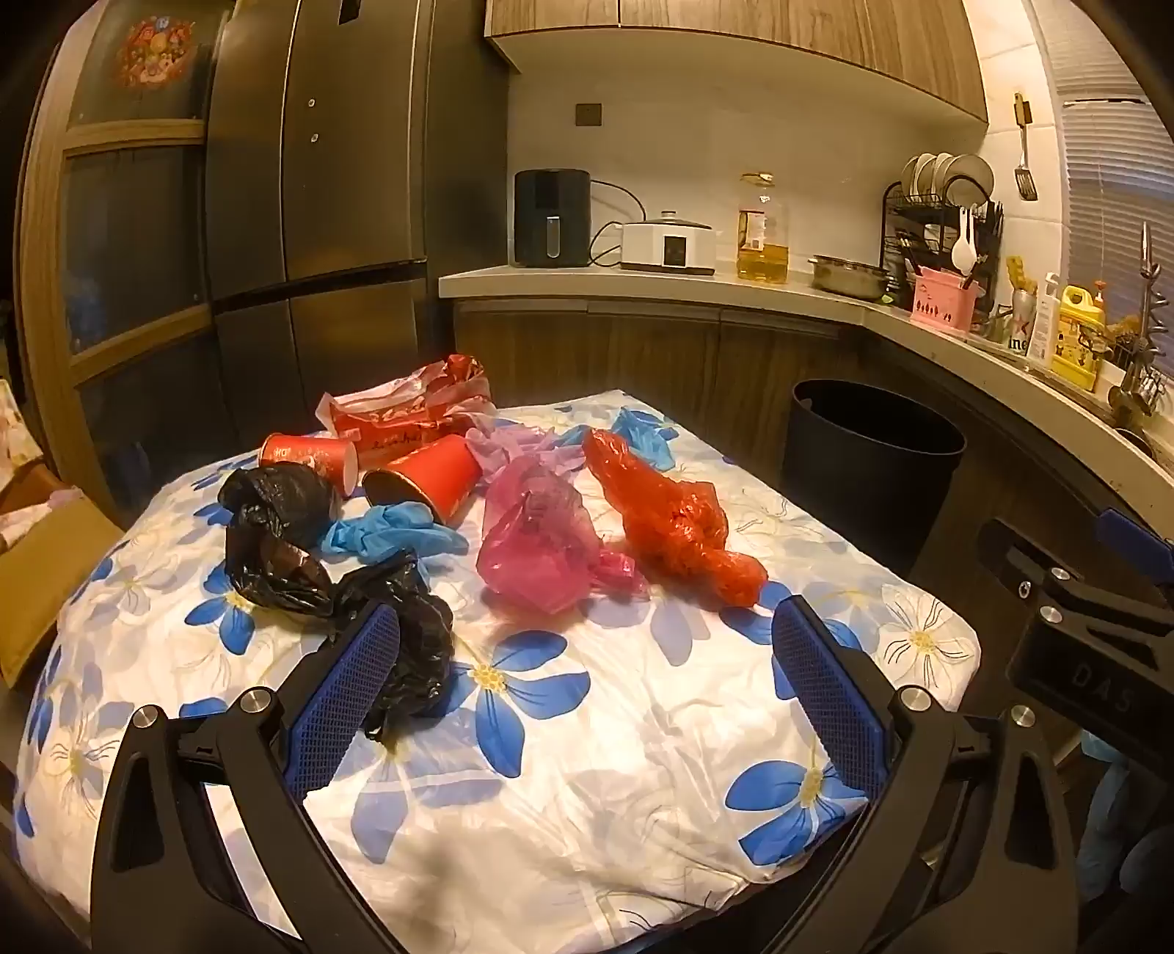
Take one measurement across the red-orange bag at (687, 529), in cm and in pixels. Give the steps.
Real size ≈ 12.3 cm
Endpoints: (600, 485), (766, 570)
Apparent size = √((766 − 600)² + (570 − 485)²) = 186 px
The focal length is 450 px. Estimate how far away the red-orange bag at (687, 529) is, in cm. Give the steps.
Distance = focal length × real size ÷ apparent size = 450 × 12.3 ÷ 186 = 29.8 cm
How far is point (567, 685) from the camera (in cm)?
23.8
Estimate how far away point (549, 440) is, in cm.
42.4
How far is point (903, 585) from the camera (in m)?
0.29
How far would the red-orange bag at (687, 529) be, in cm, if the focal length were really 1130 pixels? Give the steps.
Distance = focal length × real size ÷ apparent size = 1130 × 12.3 ÷ 186 = 74.7 cm
